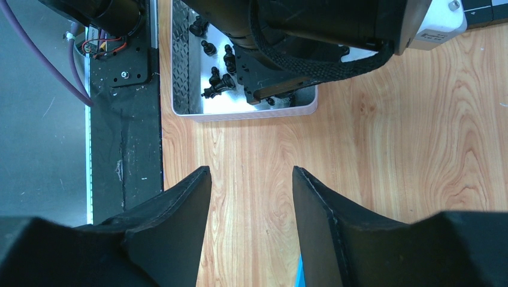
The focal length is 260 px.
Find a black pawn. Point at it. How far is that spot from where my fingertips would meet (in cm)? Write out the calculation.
Where the fingertips would meet: pixel (241, 173), depth ~ 14.9 cm
Black pawn: pixel (228, 59), depth ~ 33.3 cm
Forward = object depth - fingertip depth = 33.3 - 14.9 = 18.4 cm
Right of the fingertips ~ -2.4 cm
Down from the fingertips ~ -12.5 cm
Distance = sqrt(forward**2 + right**2 + down**2) = sqrt(18.4**2 + (-2.4)**2 + (-12.5)**2) = 22.4 cm
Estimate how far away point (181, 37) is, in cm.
34.0
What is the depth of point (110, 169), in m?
0.379
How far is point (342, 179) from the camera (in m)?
0.306
